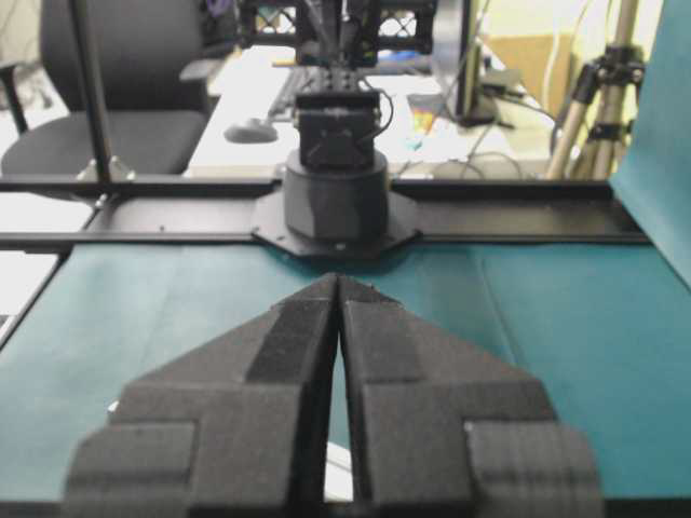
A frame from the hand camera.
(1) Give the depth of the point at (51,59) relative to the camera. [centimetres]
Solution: 189.3 cm.
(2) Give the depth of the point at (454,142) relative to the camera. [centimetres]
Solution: 122.4 cm.
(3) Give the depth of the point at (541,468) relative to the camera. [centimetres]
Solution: 7.0 cm.
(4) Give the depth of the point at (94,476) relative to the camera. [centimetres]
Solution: 6.9 cm.
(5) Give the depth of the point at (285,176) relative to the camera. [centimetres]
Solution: 81.4 cm.
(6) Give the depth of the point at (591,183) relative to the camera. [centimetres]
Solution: 95.0 cm.
